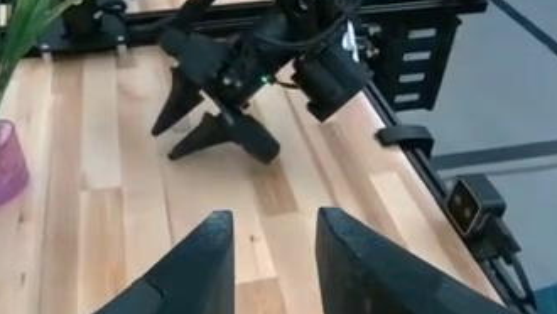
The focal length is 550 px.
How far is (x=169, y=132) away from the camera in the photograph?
25.70 inches

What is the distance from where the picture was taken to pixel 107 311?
6.5cm

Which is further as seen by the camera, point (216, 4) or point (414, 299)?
point (216, 4)

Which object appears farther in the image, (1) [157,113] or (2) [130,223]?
(1) [157,113]

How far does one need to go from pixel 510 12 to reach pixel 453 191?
2.675 metres

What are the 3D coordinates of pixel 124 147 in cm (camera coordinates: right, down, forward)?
(-18.2, -1.1, 62.9)

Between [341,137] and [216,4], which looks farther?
[216,4]

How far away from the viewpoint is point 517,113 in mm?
2256

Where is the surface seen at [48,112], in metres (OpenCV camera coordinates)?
(-0.294, -0.057, 0.672)

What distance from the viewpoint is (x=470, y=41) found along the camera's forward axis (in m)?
2.680

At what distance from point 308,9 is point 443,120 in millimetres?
1772

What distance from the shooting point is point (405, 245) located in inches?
21.41

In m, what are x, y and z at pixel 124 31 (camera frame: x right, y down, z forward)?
(-0.230, -0.187, 0.789)

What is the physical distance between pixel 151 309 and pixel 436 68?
958 millimetres

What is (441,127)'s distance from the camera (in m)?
2.171

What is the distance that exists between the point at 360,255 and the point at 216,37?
0.774 metres

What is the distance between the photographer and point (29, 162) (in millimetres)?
600

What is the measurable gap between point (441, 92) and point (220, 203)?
1949mm

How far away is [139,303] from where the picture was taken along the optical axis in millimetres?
67

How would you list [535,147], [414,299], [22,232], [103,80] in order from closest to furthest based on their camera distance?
[414,299]
[22,232]
[103,80]
[535,147]

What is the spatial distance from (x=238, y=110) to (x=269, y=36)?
0.277 ft

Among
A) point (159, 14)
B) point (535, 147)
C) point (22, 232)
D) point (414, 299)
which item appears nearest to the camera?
point (414, 299)

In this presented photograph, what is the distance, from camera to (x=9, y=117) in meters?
0.659
